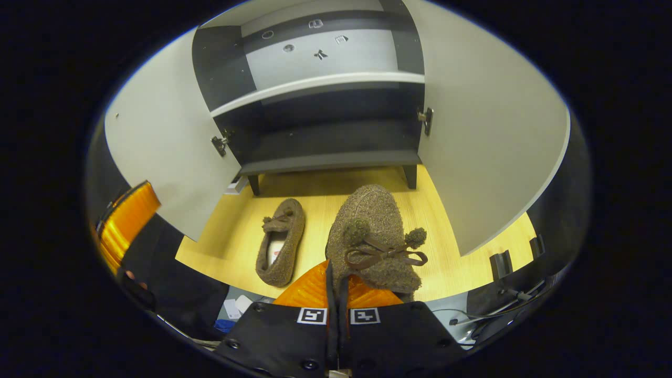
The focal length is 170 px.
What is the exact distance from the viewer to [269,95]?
0.760 ft

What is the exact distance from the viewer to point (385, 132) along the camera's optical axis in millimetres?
420

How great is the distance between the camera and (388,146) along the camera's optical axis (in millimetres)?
371

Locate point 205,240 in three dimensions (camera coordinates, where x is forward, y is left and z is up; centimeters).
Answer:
(38.5, 41.6, -17.0)

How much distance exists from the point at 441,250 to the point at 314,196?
0.361 m

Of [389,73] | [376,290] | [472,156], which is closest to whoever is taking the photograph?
[376,290]

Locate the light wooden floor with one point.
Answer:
[472,268]

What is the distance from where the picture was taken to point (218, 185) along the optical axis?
0.313 meters

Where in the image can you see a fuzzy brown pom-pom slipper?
(374,239)

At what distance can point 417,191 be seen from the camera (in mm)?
427

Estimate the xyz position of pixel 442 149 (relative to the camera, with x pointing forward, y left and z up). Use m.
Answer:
(0.222, -0.170, 0.080)

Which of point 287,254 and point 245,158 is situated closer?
point 287,254

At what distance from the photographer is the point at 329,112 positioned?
501 millimetres

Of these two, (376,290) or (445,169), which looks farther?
(445,169)

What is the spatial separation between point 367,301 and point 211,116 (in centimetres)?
44.5

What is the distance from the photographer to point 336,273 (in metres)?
0.110

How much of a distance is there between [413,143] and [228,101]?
51.8 cm

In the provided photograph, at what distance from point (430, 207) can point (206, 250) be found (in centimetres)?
65.7

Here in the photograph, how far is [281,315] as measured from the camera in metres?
0.056
